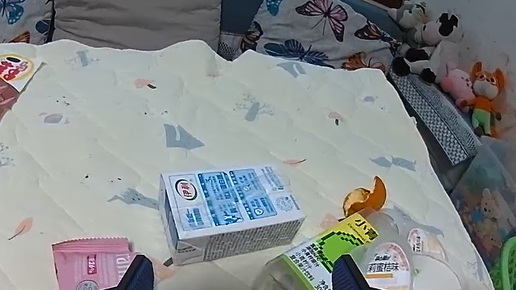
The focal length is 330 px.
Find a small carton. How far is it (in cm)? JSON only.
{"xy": [216, 214], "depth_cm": 24.2}
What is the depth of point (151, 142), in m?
0.334
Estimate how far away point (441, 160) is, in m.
1.021
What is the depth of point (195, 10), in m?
0.976
